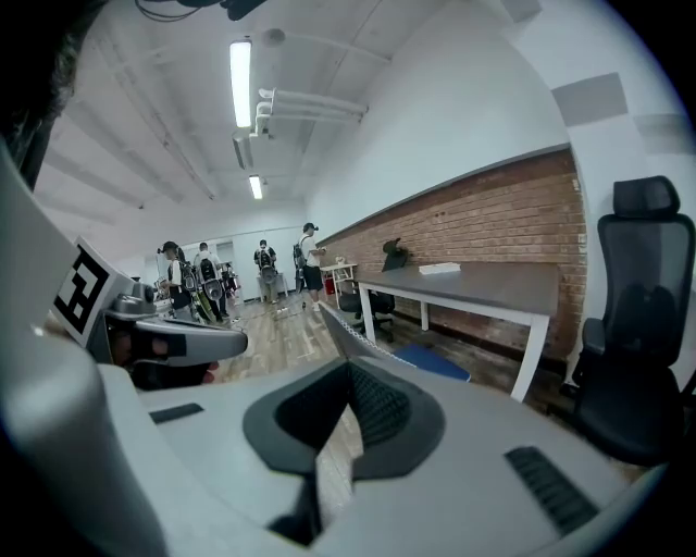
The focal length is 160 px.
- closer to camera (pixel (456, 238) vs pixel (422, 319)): Pixel (456, 238)
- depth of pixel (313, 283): 9 feet
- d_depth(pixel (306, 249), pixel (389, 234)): 2 feet
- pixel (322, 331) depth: 7 feet
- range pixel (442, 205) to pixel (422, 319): 4 feet
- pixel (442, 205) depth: 4 feet
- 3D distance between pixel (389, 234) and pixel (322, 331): 5 feet
